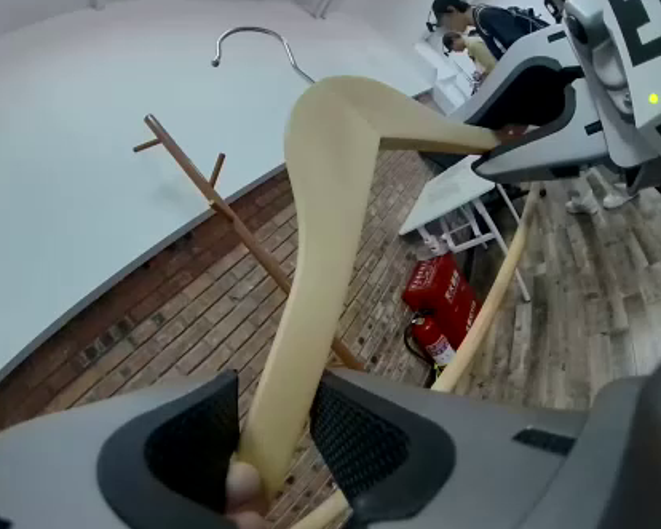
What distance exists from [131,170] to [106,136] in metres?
0.19

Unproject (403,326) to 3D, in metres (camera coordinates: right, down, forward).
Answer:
(0.379, 0.317, 1.252)

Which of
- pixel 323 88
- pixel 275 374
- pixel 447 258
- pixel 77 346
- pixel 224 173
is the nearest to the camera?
pixel 275 374

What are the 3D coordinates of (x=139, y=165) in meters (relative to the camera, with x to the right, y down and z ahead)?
(-0.607, -0.332, 0.590)

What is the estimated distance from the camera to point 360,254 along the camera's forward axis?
1227mm

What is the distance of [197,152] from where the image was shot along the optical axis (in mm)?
729

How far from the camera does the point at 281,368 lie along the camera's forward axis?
83mm

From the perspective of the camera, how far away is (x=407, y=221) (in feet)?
5.01

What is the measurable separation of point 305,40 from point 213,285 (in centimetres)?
211.2

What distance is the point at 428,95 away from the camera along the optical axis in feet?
10.60

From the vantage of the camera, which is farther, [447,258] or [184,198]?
[447,258]

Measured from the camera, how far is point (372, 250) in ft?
4.24

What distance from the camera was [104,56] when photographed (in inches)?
22.44

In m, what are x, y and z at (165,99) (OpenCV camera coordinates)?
(-0.636, -0.687, 0.706)

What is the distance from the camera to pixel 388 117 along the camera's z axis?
0.12 metres

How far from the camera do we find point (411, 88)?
247.6 centimetres

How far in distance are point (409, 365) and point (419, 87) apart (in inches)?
127.42

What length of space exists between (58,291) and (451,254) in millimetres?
1699

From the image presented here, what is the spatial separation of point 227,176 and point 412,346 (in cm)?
117.4

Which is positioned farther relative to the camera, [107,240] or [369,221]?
[369,221]

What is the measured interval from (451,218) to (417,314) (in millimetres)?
620

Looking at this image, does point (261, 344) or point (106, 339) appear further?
point (261, 344)

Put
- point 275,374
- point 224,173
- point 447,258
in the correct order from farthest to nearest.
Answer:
1. point 447,258
2. point 224,173
3. point 275,374
